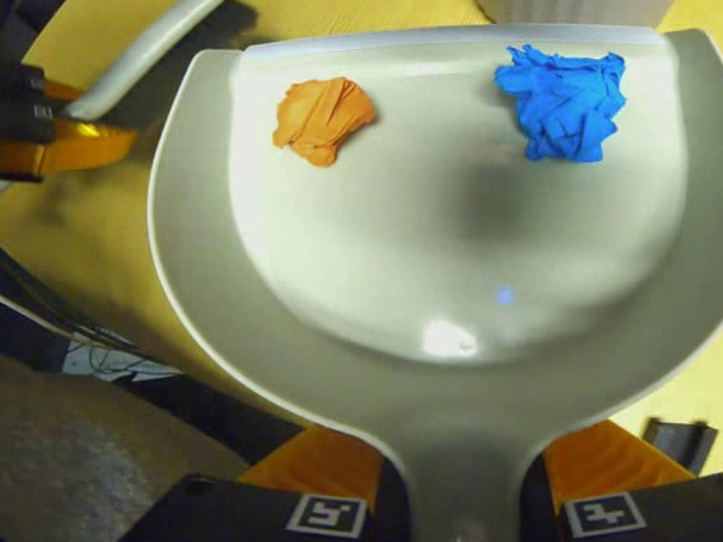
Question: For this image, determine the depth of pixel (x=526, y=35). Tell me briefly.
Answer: That's 14.1 cm.

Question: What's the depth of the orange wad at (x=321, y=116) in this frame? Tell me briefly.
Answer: Roughly 16.2 cm.

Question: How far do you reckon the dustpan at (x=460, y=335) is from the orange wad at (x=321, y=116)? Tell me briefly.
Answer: 10.5 cm

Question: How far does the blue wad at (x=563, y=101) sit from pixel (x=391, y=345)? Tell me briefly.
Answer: Just about 11.8 cm.

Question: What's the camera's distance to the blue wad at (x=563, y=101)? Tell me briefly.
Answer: The blue wad at (x=563, y=101) sits about 13.8 cm away.

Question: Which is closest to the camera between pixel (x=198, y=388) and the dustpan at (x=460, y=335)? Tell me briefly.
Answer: The dustpan at (x=460, y=335) is in front.

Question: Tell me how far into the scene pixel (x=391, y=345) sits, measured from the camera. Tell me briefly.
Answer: Pixel (x=391, y=345) sits about 15.8 cm away.

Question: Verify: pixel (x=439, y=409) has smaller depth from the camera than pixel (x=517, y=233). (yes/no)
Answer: yes

